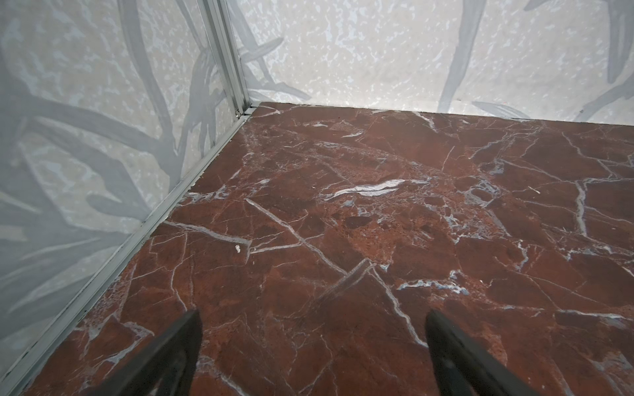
Of the spot at pixel (482, 177) and the spot at pixel (392, 241), the one nearer the lens is the spot at pixel (392, 241).
The range from the camera to the spot at pixel (411, 290) is 18.2 cm.
In this image, the depth of the spot at pixel (53, 179) is roughly 21.8 cm.
The spot at pixel (516, 110) and the spot at pixel (392, 241) are 35.2 cm apart.
The spot at pixel (333, 328) lies at roughly 16.7 cm from the camera.
In the real scene, the spot at pixel (482, 177) and the spot at pixel (333, 328) are separated by 23.8 cm, point to point.
The actual distance between the spot at pixel (235, 176) and the spot at pixel (53, 179) is close to 16.9 cm.
